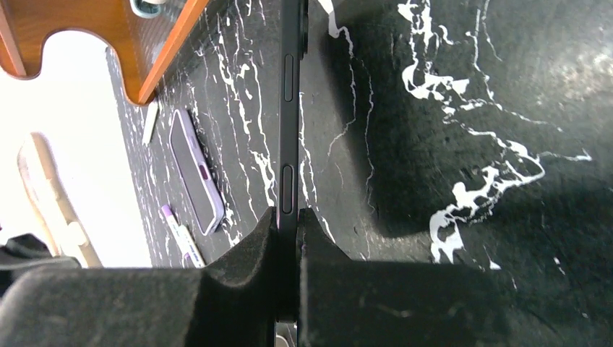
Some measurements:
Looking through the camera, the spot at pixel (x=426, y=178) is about 0.146 m away.
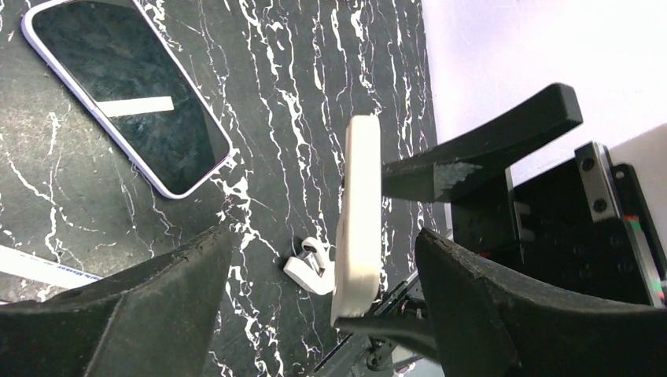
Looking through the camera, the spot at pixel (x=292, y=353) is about 0.384 m away.
